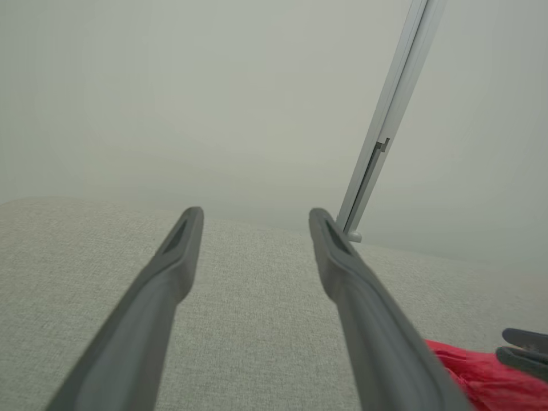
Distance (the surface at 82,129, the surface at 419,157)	85cm
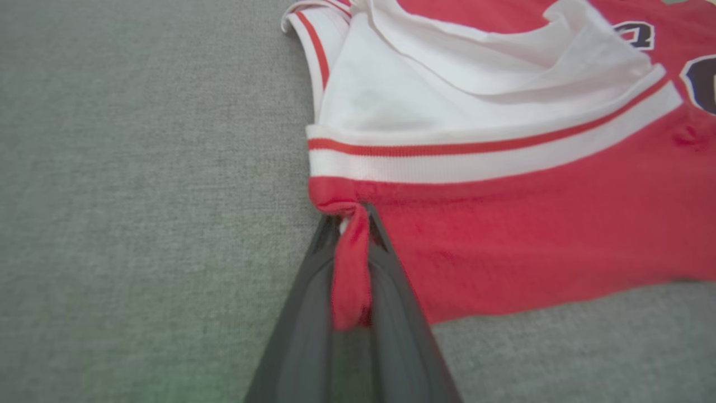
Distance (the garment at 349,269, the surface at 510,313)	5cm
